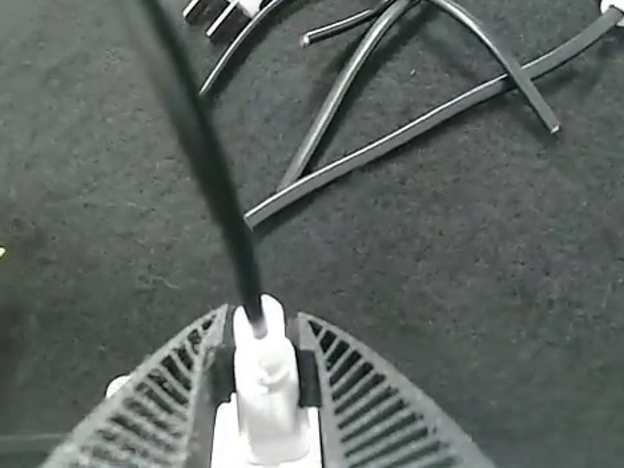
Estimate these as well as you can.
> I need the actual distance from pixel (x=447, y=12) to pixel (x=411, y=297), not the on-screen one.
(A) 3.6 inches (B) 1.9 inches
(A)
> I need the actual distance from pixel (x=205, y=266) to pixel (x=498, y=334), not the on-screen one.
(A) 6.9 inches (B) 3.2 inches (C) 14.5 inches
(B)
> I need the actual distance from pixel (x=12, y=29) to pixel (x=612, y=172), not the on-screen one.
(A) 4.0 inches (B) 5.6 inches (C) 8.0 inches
(C)
